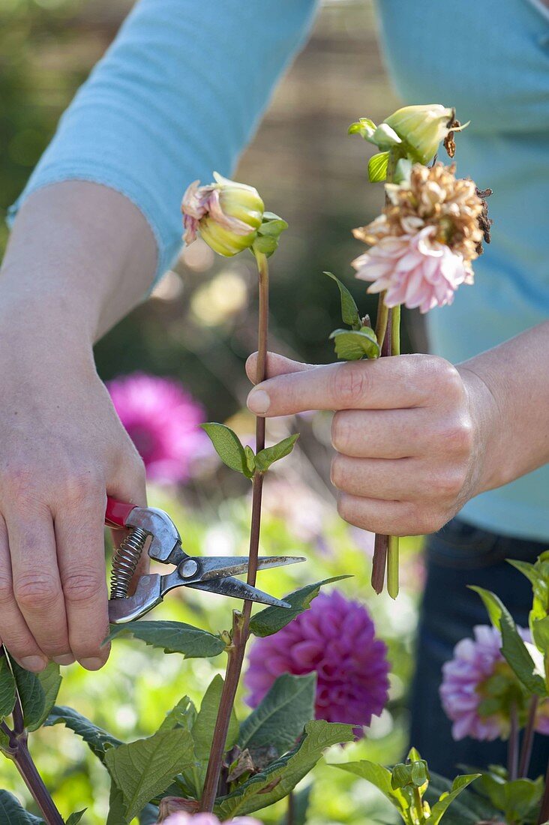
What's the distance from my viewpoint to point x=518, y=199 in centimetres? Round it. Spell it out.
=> one hundred two centimetres
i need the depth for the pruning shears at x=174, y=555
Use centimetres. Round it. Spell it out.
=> seventy-five centimetres
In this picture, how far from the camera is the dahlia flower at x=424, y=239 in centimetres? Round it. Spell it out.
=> fifty-seven centimetres
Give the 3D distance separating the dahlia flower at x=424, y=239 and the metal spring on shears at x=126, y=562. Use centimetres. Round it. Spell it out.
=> twenty-seven centimetres
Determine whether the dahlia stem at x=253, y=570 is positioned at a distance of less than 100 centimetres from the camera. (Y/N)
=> Y
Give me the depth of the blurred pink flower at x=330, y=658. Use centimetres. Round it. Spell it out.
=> eighty-three centimetres
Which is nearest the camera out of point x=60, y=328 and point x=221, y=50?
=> point x=60, y=328
